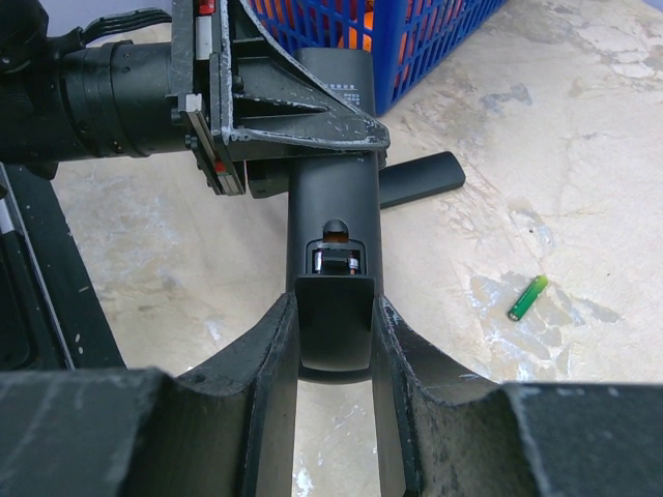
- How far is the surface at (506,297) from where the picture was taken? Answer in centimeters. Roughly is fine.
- 32 cm.
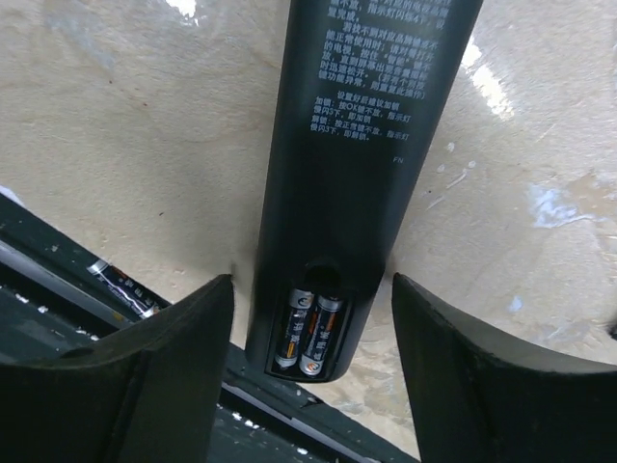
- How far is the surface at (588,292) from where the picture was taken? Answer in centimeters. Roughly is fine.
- 16 cm.
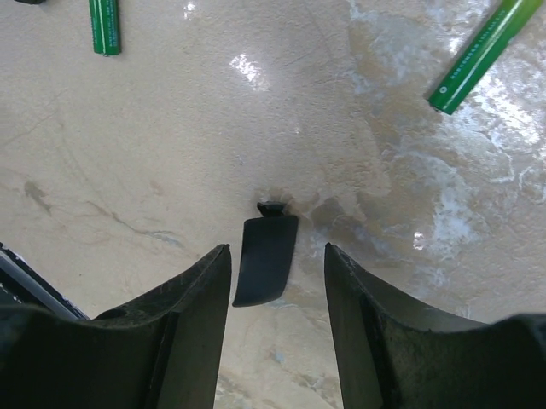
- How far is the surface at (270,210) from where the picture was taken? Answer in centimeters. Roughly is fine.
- 16 cm.
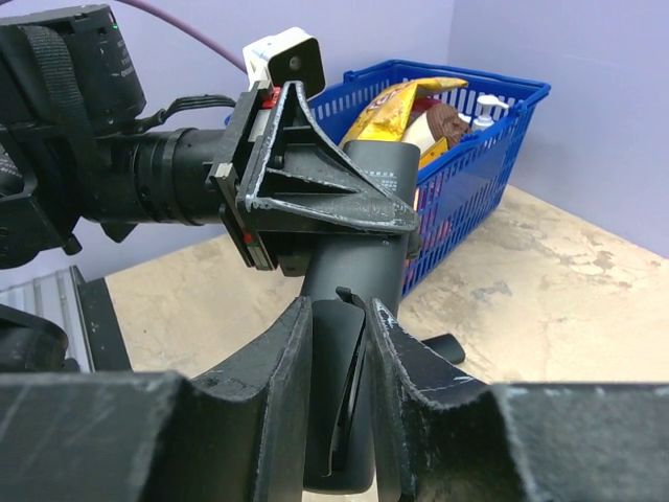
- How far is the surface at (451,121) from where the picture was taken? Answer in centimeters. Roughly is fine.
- 54 cm.
